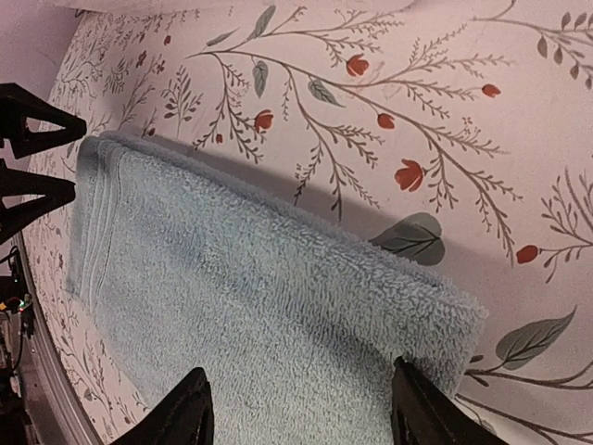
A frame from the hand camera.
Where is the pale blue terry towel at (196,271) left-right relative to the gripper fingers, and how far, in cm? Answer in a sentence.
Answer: The left/right gap between the gripper fingers and the pale blue terry towel at (196,271) measures 5.0 cm left.
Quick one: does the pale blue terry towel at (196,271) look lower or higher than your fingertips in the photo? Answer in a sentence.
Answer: The pale blue terry towel at (196,271) is higher in the photo.
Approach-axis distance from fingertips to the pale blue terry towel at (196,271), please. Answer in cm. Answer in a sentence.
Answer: The approach-axis offset between the TCP and the pale blue terry towel at (196,271) is 6.0 cm.
